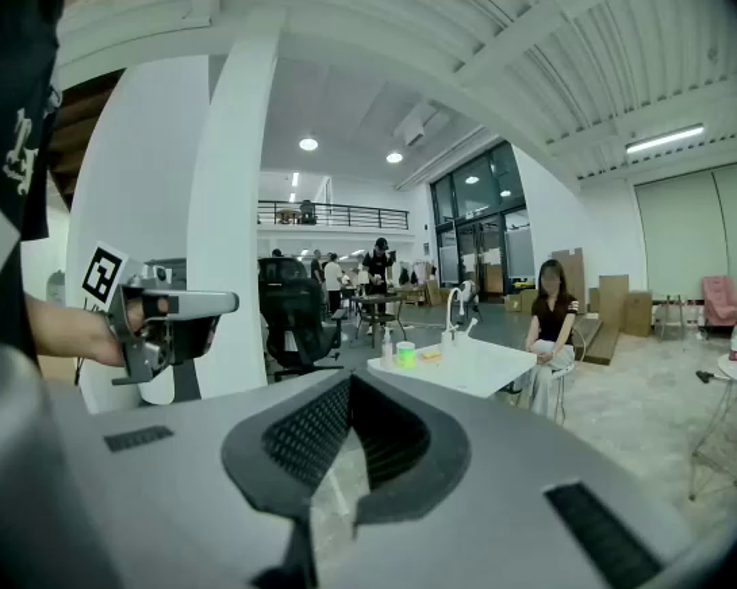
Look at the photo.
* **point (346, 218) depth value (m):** 6.73
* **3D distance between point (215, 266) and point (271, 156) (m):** 6.75
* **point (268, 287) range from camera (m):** 1.20
